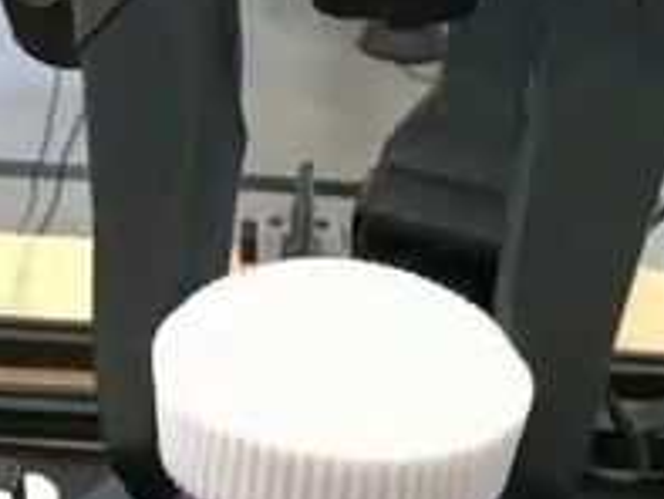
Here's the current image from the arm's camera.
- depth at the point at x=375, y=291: 89 millimetres
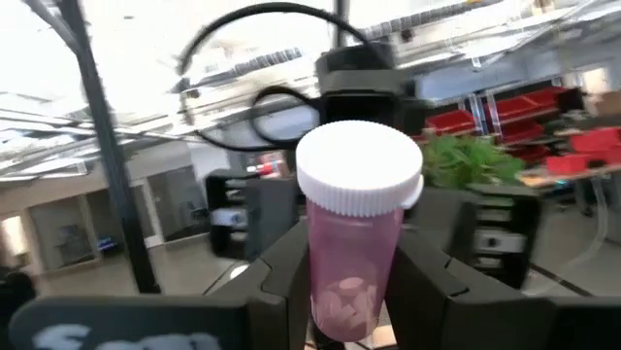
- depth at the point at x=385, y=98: 173 millimetres
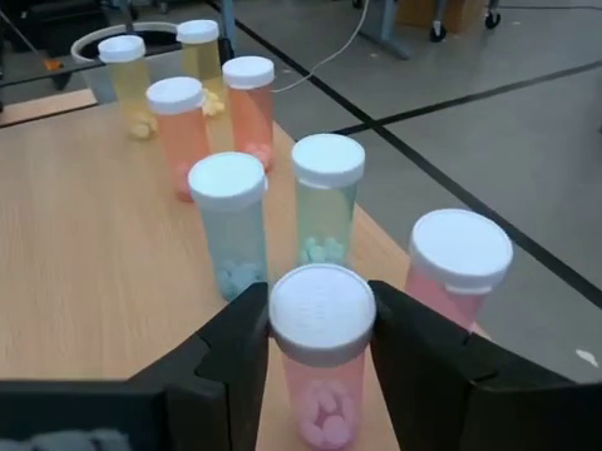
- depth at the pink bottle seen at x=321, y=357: 95 millimetres
